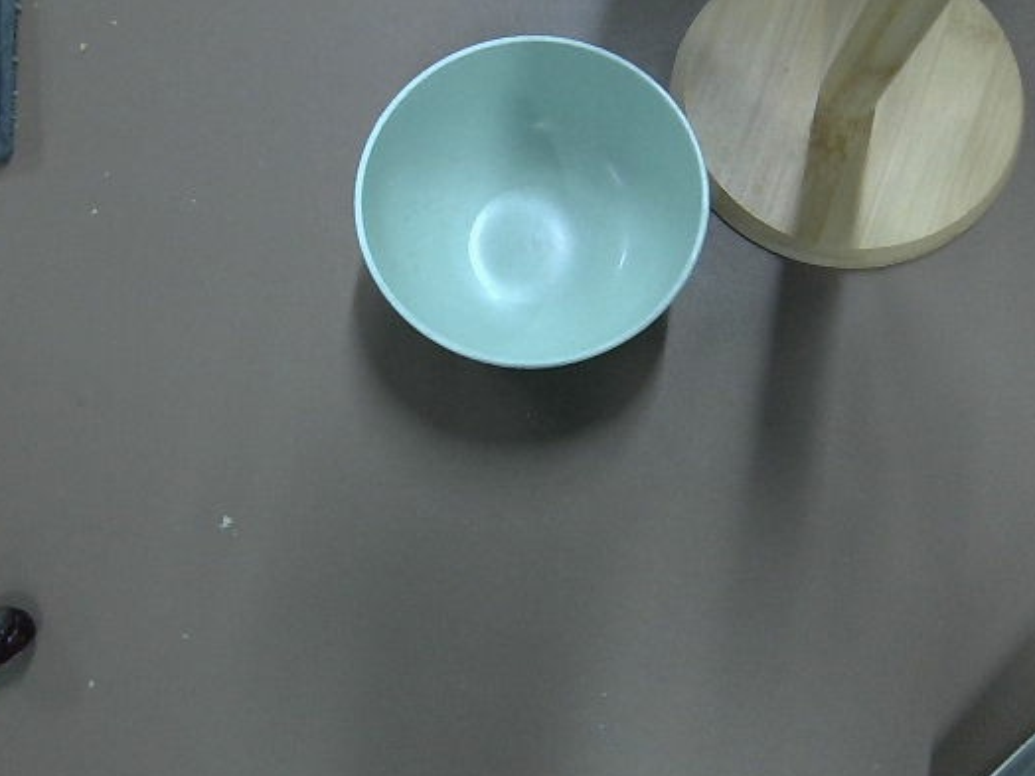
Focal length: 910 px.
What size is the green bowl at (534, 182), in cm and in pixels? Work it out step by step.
Physical size: about 13.2 cm
Edges: (356, 201), (708, 201)
Apparent size = 708 - 356 = 352 px
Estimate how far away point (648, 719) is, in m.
0.35
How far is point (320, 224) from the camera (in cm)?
40.8
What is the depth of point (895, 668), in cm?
35.3
